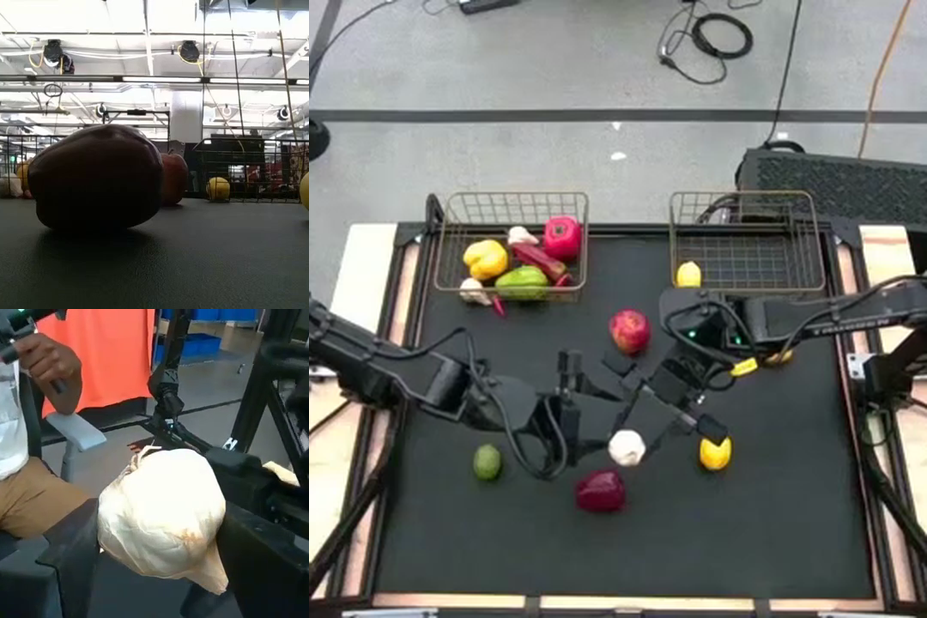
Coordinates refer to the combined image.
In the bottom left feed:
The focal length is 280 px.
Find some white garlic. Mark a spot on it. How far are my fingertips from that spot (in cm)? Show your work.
Where the fingertips would meet: pixel (159, 512), depth ~ 10.9 cm
White garlic: pixel (161, 526), depth ~ 8.5 cm
Forward = object depth - fingertip depth = 8.5 - 10.9 = -2.4 cm
Right of the fingertips ~ -0.1 cm
Down from the fingertips ~ 0.0 cm
Distance = sqrt(forward**2 + right**2 + down**2) = sqrt((-2.4)**2 + (-0.1)**2 + 0.0**2) = 2.4 cm
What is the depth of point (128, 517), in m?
0.089
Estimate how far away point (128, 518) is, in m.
0.089
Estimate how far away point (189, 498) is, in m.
0.091
